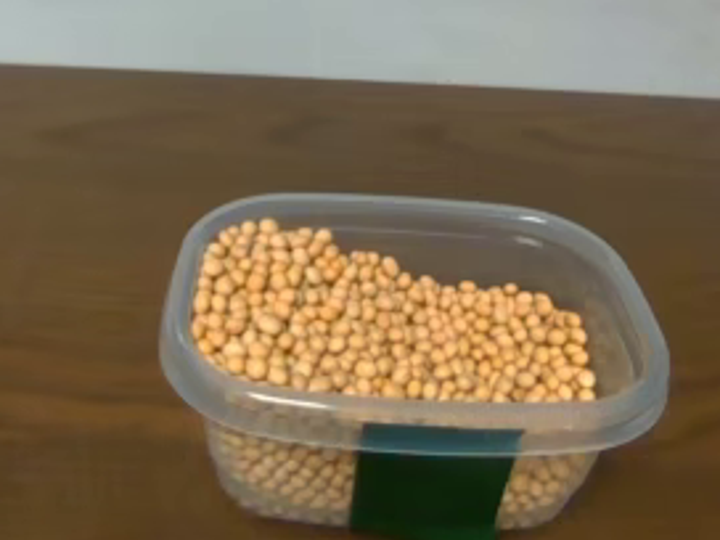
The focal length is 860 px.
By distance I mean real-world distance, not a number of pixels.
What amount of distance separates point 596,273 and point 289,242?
0.113 m

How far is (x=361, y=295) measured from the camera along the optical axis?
0.312m

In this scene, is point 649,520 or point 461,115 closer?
point 649,520

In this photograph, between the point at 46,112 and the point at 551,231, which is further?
the point at 46,112

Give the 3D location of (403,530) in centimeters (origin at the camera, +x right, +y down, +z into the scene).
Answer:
(1.4, 8.6, 29.3)

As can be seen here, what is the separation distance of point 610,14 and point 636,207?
18.4cm

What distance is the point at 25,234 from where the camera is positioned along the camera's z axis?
1.380 ft

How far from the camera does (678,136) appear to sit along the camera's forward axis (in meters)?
0.611

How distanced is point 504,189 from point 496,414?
0.949 feet

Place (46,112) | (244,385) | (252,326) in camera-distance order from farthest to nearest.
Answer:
(46,112), (252,326), (244,385)

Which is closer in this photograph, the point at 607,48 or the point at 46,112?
the point at 46,112

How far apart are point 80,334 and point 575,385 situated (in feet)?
0.670

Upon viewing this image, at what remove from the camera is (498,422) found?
0.810ft

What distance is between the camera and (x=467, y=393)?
281 millimetres

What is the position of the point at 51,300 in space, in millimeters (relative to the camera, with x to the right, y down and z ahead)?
(-140, 14, 382)

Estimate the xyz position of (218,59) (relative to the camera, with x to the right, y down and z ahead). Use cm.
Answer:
(-10.2, -15.2, 60.6)

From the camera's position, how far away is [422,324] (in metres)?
0.312

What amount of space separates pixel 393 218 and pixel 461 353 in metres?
0.063

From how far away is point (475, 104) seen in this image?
618 millimetres

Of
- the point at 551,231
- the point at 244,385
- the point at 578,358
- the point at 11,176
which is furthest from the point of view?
the point at 11,176

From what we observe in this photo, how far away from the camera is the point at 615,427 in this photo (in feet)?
0.833

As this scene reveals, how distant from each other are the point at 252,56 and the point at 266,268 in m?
0.347

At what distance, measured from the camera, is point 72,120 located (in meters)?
0.526
